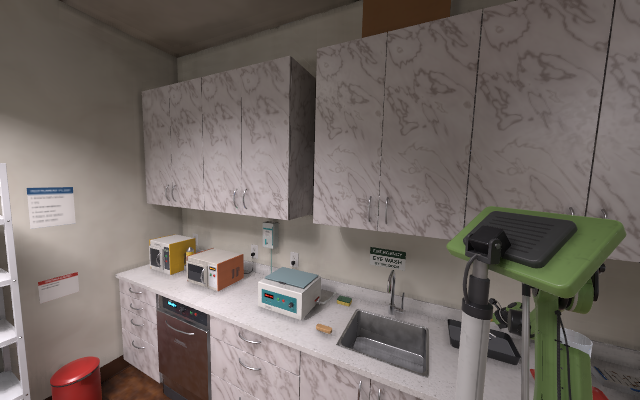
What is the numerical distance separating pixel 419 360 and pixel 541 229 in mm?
1246

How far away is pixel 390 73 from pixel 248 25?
1.36 metres

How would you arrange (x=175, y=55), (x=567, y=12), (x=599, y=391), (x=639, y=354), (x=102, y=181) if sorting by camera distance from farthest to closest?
(x=175, y=55) > (x=102, y=181) > (x=639, y=354) > (x=599, y=391) > (x=567, y=12)

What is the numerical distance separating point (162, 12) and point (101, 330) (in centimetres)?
260.4

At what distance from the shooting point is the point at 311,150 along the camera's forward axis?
1.73 m

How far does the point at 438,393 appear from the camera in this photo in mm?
946

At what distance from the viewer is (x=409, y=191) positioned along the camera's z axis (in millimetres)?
1163

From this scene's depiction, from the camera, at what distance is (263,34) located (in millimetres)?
1880

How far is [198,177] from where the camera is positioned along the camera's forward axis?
183.5 cm

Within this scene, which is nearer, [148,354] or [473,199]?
[473,199]

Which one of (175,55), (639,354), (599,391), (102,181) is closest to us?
(599,391)

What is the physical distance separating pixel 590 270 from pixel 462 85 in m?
0.92

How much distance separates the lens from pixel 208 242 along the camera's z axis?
2.36m

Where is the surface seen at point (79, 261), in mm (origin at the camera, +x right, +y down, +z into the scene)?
(-1881, 481, 1781)

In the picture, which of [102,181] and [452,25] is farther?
[102,181]

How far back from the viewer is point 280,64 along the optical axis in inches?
56.37

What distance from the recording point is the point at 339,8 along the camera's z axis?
1.59 m

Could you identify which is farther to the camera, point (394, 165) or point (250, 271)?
point (250, 271)

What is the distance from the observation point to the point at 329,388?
1.16 metres

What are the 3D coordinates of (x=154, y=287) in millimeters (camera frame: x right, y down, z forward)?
(-1286, 680, 1770)

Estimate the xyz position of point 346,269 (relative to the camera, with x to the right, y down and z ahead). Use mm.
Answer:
(200, 525, 1721)

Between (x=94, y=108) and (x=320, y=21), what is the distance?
6.186 feet

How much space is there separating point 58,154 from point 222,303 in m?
1.60
